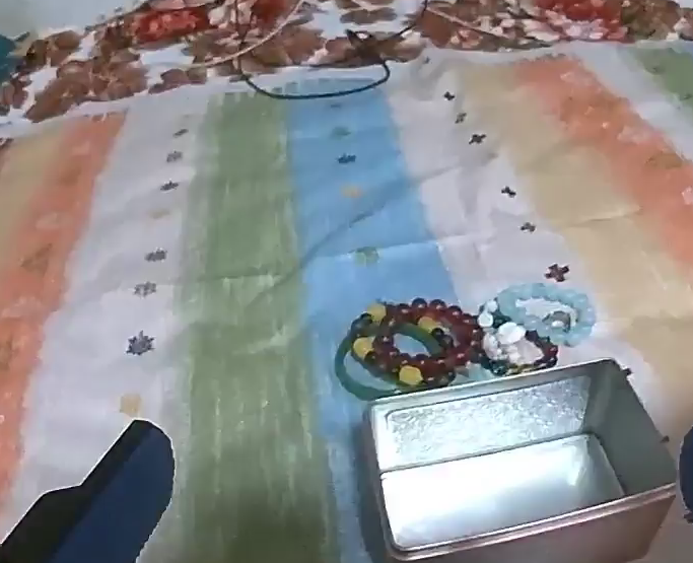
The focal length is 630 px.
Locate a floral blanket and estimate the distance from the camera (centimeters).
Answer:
(518, 12), 91.6 centimeters

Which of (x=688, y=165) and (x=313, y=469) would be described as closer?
(x=313, y=469)

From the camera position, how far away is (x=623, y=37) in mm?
870

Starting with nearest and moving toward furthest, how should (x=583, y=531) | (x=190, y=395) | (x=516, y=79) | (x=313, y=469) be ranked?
(x=583, y=531), (x=313, y=469), (x=190, y=395), (x=516, y=79)

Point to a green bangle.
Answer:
(353, 374)

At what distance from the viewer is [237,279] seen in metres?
0.513

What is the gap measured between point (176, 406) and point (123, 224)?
0.830ft

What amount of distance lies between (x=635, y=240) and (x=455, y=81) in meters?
0.370

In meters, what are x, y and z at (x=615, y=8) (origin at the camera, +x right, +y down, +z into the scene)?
(0.444, -0.462, 0.910)

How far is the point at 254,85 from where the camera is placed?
32.54 inches

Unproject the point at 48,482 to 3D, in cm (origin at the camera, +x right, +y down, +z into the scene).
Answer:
(-20.0, 13.2, 36.5)

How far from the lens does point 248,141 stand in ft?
2.293

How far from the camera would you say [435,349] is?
0.432 m

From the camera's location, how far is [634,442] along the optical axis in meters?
0.306

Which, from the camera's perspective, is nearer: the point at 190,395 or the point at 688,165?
the point at 190,395

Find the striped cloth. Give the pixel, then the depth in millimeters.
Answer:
[255,296], 494 millimeters

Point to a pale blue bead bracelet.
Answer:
[544, 311]

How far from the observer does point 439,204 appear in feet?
1.845

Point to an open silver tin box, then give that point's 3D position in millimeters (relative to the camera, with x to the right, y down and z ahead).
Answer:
(518, 489), at (96, 120, 334)

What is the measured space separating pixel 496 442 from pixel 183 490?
190mm

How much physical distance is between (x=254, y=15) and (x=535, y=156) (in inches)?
23.99

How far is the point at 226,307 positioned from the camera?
0.487 meters
